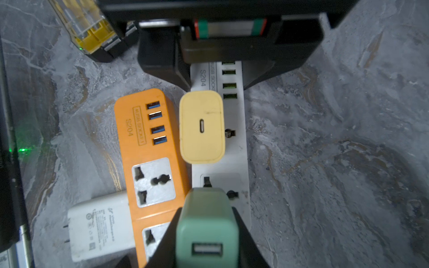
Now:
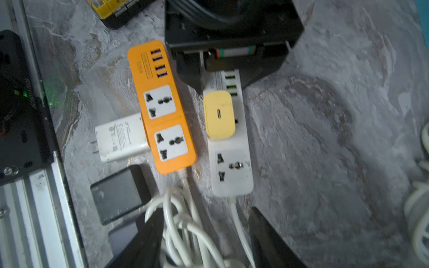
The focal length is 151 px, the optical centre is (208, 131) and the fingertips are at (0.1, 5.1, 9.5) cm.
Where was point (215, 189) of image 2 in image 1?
out of view
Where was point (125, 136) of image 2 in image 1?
[107, 229]
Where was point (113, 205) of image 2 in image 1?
out of view
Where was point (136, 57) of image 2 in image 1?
[126, 112]
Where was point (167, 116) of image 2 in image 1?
[162, 204]
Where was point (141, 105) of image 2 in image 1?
[128, 184]
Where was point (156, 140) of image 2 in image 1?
[145, 240]
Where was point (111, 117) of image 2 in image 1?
[95, 186]
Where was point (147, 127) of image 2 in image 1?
[134, 219]
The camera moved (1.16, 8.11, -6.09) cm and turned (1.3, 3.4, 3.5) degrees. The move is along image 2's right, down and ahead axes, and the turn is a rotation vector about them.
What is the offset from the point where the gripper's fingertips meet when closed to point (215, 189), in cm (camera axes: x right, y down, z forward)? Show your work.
Same point in image 1: out of view, so can't triangulate
Depth ≈ 17.7 cm
Right of the camera ≈ 0.8 cm
Down from the camera ≈ 6.3 cm
From the fingertips = (right, down, depth) − fingertips = (0.8, 6.3, 17.7) − (0.1, 5.1, 9.5) = (0.7, 1.2, 8.2) cm
Between the fingers? no
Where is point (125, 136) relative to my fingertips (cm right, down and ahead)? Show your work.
Same point in image 1: (107, 229)
Lens distortion: small
With the camera's turn undone = (107, 229) rotated by (-1.3, -3.4, -3.5) degrees = (98, 245)
Parallax in y = 245 − 136 = 109 px
Pixels from centre = 245 − 131 = 114 px
Depth = (focal length × move down − pixels from centre × move ahead) ÷ parallax = (151 × 8.11 − 114 × (-6.09)) ÷ 109 = (1224.61 − (-694.26)) ÷ 109 = 1918.87 ÷ 109 = 17.6 cm
Right of the camera = (x − centre x) × depth ÷ focal length = (125 − 208) × 17.6 ÷ 151 = -9.7 cm
Down from the camera = (y − centre y) × depth ÷ focal length = (136 − 131) × 17.6 ÷ 151 = 0.6 cm
From the fingertips = (right, down, depth) − fingertips = (-9.7, 0.6, 17.6) − (0.1, 5.1, 9.5) = (-9.8, -4.5, 8.1) cm
Between the fingers? no
